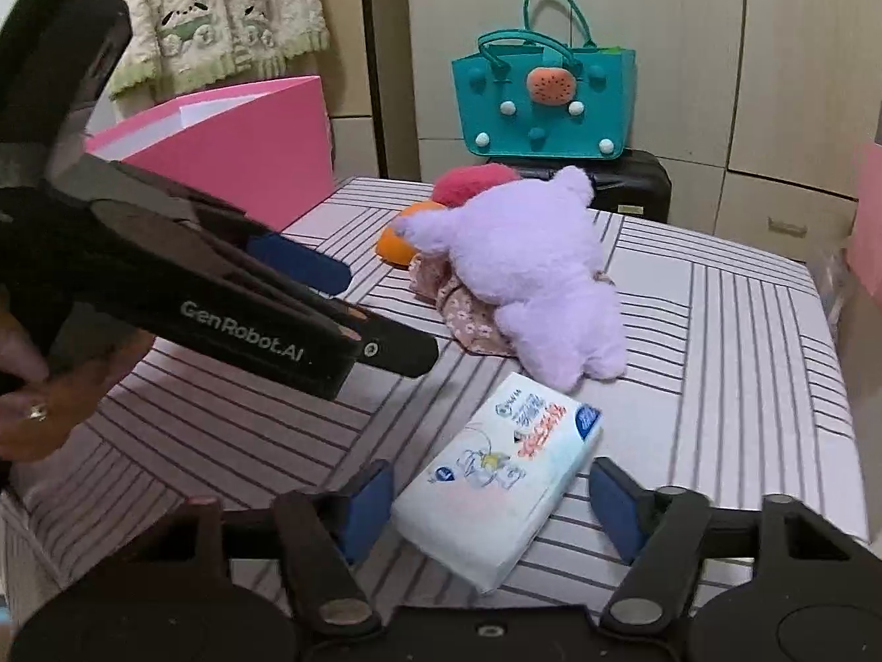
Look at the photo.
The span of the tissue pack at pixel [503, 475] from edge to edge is 4.3 centimeters.
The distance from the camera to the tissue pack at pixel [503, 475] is 16.1 centimeters.
